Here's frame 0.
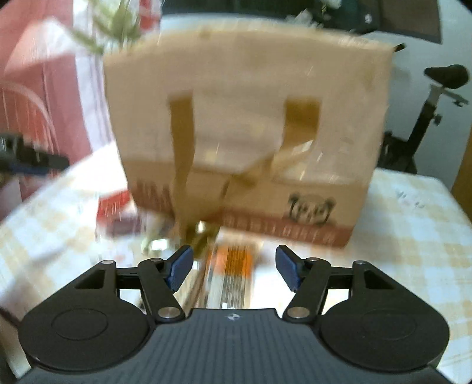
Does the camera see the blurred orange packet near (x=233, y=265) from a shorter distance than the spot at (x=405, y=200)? Yep.
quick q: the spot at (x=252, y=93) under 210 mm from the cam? Yep.
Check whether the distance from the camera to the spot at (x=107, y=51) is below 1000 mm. Yep.
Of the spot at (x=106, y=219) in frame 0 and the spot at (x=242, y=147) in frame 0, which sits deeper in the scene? The spot at (x=106, y=219) in frame 0.
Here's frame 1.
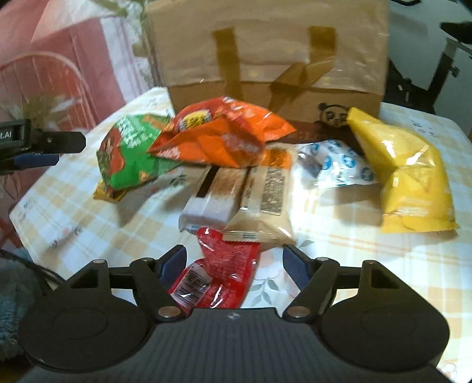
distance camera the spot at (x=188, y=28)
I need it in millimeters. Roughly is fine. 208 mm.
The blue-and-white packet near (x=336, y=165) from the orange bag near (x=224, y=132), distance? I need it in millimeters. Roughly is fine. 111 mm.
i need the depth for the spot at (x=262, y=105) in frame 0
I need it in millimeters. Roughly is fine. 167 mm.
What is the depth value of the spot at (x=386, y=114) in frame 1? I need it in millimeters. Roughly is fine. 327 mm.
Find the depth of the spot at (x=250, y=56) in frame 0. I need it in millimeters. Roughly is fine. 146 mm.
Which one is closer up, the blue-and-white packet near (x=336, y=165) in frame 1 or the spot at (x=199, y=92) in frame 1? The blue-and-white packet near (x=336, y=165) in frame 1.
